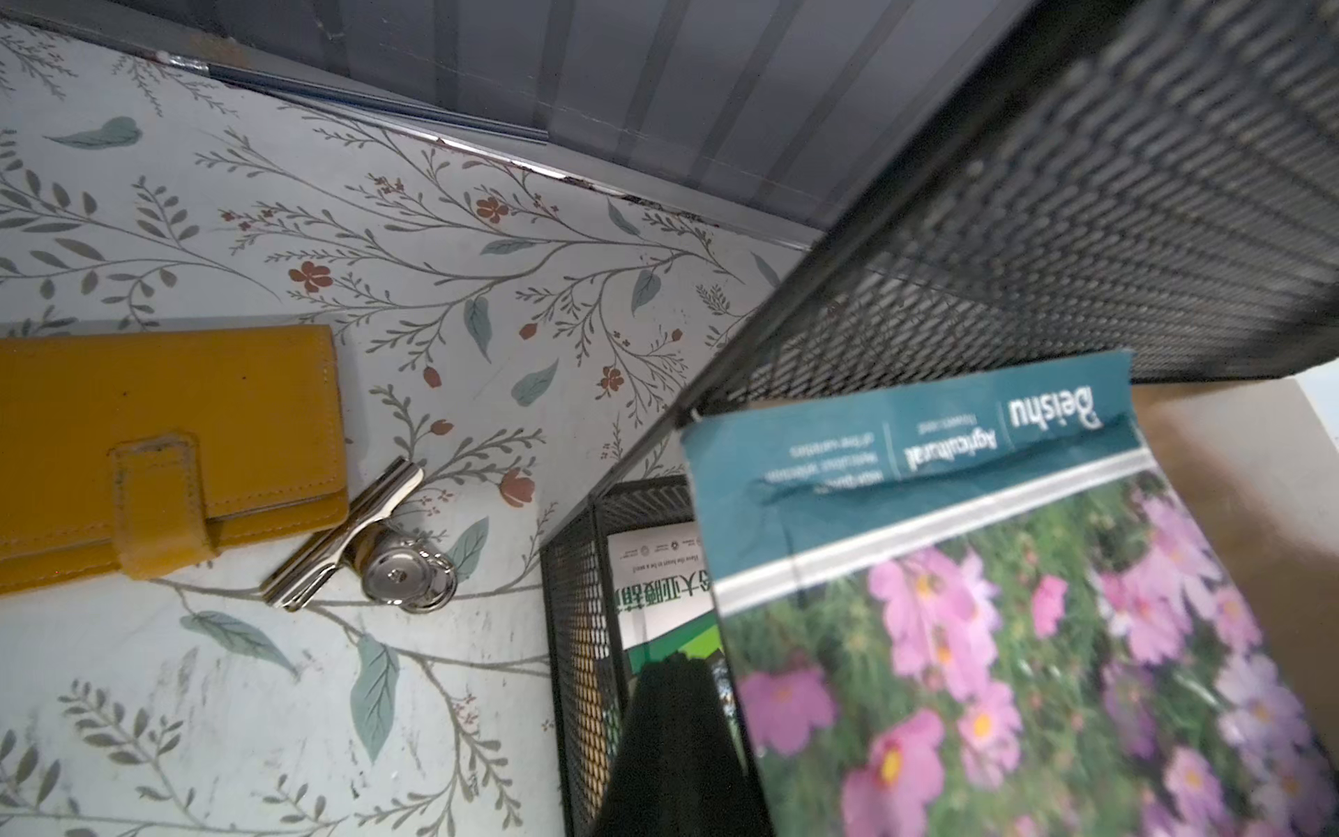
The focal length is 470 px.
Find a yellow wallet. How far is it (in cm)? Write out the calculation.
Position in the image: (174, 440)
Endpoints: (164, 333), (175, 569)
Size in the image = √((175 − 164)² + (569 − 333)²) = 236 px
Actual size ≈ 8.0 cm
Depth = focal length × actual size / size in the image = 470 × 8.0 / 236 = 15.9 cm
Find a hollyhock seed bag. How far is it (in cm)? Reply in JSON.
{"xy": [997, 655], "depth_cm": 8.7}
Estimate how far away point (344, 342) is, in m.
0.210
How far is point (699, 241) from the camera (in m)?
0.316
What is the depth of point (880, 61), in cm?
28.3
